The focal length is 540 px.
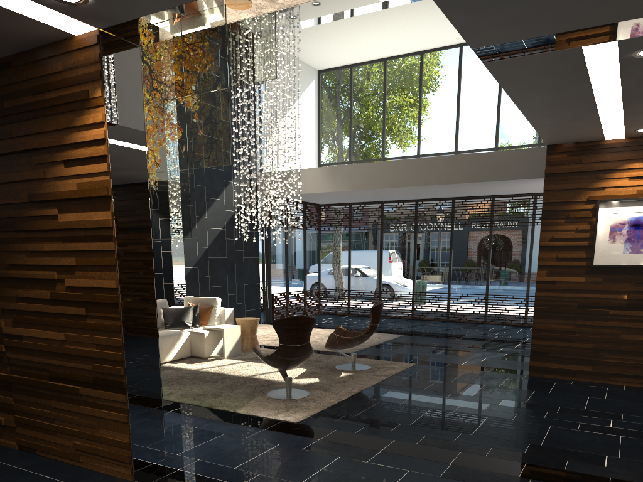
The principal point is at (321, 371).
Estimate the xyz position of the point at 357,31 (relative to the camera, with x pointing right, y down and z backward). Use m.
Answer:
(0.73, -6.83, -10.88)

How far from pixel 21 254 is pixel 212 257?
22.5ft

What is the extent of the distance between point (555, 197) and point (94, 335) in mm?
5484

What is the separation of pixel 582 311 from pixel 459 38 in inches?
307

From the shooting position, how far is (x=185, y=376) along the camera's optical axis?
6.89 metres

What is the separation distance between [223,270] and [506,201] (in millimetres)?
6219

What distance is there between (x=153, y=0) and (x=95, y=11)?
14.6 inches

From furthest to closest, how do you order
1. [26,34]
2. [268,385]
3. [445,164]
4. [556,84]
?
1. [445,164]
2. [268,385]
3. [556,84]
4. [26,34]

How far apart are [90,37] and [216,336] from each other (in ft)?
17.1

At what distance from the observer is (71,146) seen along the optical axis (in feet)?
11.2

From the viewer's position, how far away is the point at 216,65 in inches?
166

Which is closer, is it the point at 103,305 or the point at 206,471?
the point at 103,305

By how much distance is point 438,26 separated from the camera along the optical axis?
10667 millimetres

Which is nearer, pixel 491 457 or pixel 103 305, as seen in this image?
pixel 103 305

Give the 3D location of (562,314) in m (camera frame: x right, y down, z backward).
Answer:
(2.97, -0.69, -6.67)

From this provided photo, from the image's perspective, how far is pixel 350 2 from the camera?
9.64 m

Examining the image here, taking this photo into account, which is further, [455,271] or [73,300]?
[455,271]

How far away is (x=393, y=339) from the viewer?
10.00 m

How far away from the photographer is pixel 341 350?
28.9 ft

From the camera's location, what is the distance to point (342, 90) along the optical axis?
42.6 feet

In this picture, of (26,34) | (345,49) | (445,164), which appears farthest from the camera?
(345,49)

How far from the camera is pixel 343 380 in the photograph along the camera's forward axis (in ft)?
21.9

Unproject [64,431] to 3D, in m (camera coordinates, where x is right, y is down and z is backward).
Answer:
(-1.88, 0.44, -3.97)
